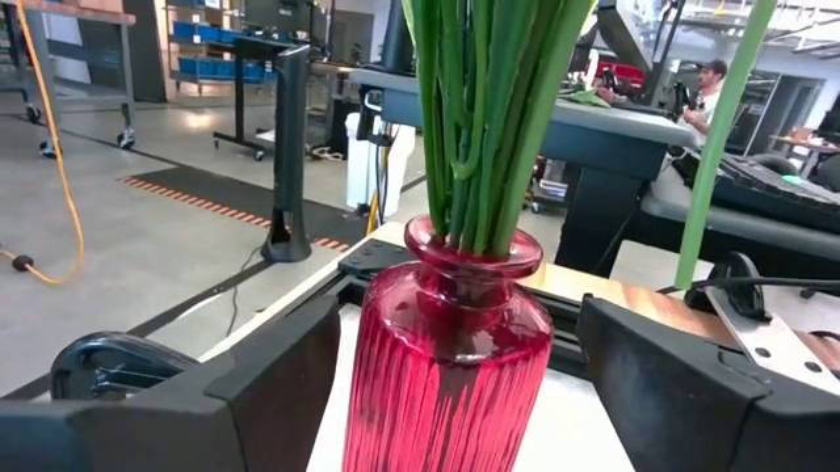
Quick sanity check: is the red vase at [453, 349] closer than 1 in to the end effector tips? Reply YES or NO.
YES
